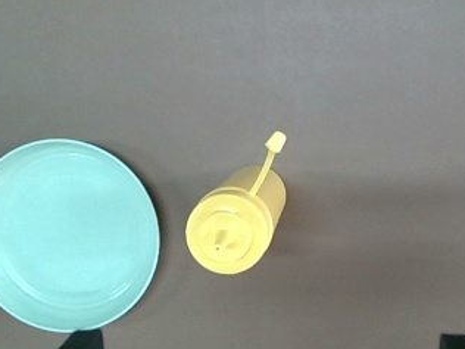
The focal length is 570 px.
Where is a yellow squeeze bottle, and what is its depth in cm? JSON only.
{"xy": [230, 227], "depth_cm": 41.4}
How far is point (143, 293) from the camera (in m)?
0.597
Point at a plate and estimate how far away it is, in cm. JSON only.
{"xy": [64, 233], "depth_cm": 58.7}
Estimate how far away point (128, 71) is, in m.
0.578
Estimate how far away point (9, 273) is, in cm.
58.6
